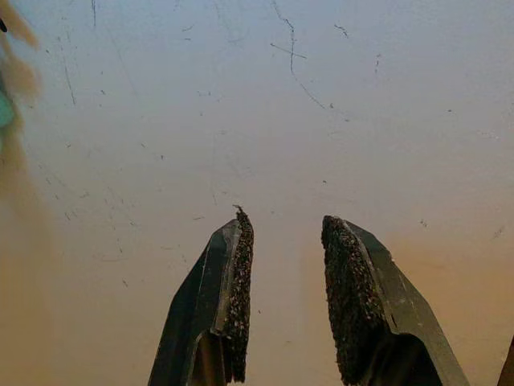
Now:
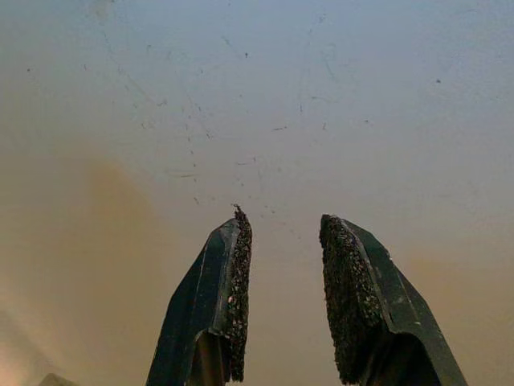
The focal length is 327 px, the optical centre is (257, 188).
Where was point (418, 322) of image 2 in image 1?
on the gripper
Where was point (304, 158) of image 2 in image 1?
hidden
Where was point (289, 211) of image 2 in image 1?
hidden
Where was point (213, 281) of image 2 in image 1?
on the gripper
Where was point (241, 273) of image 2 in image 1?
on the gripper
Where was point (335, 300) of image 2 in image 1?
on the gripper
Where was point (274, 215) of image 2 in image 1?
hidden
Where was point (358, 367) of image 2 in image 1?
on the gripper
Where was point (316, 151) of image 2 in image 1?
hidden
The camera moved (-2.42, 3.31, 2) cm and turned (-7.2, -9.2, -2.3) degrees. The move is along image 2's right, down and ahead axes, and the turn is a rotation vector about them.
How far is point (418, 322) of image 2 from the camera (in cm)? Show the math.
Same point in image 1: it moves with the camera, so can't triangulate
Depth by eye ≈ 6.8 cm
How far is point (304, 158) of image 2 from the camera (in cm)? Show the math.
Same point in image 1: hidden, so can't triangulate
Depth by eye ≈ 22.7 cm
